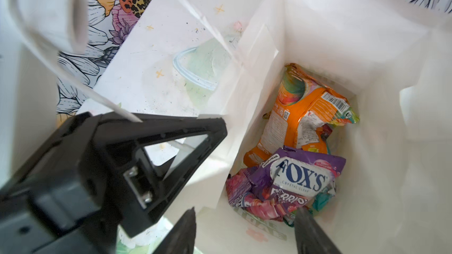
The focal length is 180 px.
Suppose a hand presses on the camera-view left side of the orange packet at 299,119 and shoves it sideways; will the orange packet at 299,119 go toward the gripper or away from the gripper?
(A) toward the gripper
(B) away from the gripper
(B)

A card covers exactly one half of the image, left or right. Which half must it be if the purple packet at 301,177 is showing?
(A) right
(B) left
(B)

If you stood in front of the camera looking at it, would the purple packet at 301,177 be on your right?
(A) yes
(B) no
(B)

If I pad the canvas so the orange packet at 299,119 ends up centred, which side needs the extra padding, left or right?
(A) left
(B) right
(B)

